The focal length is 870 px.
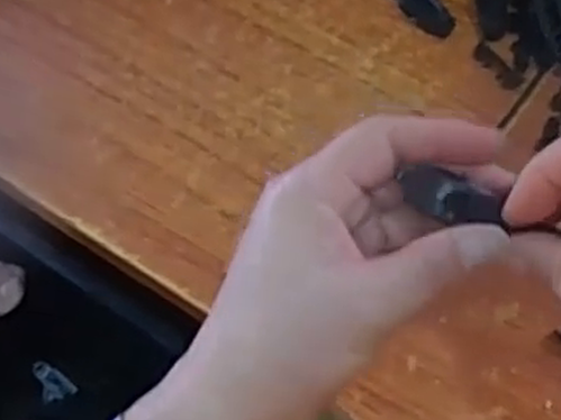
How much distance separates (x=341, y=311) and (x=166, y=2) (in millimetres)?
306

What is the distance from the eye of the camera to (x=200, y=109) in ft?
1.658

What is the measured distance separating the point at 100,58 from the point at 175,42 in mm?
43

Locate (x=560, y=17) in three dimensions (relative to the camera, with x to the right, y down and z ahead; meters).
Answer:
(0.157, -0.109, 0.473)

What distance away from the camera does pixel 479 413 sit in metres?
0.402

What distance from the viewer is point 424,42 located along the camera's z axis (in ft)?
1.670

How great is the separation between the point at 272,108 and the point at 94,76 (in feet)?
0.341

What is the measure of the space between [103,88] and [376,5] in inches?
6.46

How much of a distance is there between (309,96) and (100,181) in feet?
0.398

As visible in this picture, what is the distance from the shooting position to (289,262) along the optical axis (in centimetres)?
30.6

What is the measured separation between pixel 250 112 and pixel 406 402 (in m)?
0.187

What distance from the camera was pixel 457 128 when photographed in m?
0.317

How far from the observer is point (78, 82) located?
52.5cm

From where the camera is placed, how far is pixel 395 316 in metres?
0.300

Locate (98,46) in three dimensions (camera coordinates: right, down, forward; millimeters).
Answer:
(-101, -93, 535)

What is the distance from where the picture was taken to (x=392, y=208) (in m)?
0.346

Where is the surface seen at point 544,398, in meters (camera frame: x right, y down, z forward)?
(0.126, 0.091, 0.399)

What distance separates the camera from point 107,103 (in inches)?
20.33
